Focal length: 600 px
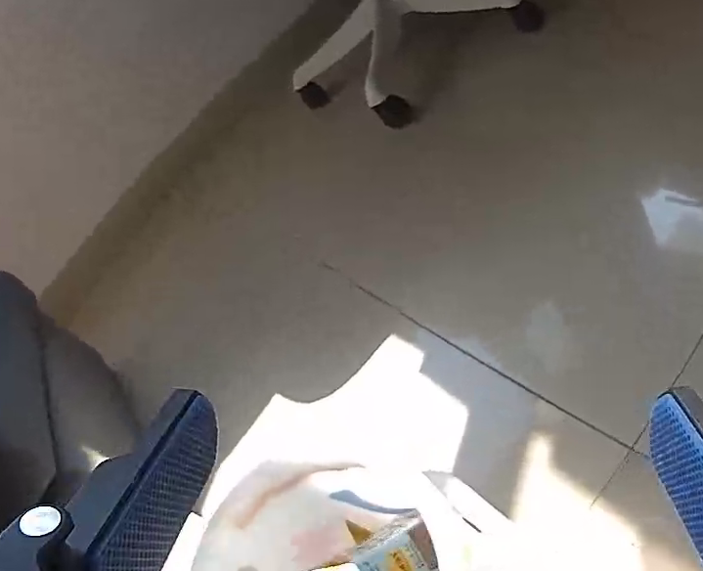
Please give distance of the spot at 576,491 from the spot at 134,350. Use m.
That's roughly 0.923 m.
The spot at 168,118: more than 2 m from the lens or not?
No.
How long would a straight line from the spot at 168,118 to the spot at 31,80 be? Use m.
Straight line: 0.390 m.
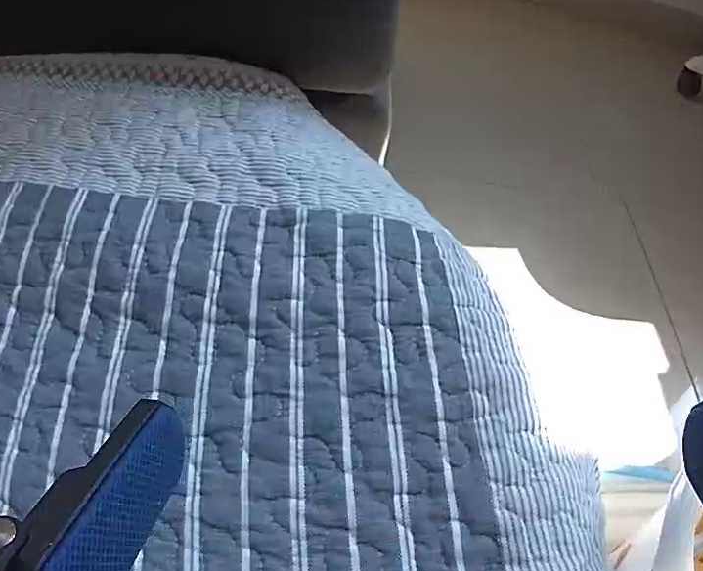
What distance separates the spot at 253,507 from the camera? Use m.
0.230 m.
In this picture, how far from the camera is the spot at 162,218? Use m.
0.315 m or so.
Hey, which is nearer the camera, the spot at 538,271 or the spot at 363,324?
It's the spot at 363,324.
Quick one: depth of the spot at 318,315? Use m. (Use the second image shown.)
Looks like 0.290 m.
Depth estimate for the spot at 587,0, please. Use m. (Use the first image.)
0.989 m, roughly.
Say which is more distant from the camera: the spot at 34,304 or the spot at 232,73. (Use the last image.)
Probably the spot at 232,73.
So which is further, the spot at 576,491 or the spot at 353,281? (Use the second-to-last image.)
The spot at 353,281, I'd say.
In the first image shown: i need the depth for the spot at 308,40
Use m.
Around 1.580 m.
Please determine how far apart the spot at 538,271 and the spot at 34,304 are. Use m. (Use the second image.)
It comes to 0.589 m.
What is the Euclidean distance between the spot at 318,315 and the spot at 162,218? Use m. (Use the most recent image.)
It's about 0.103 m.
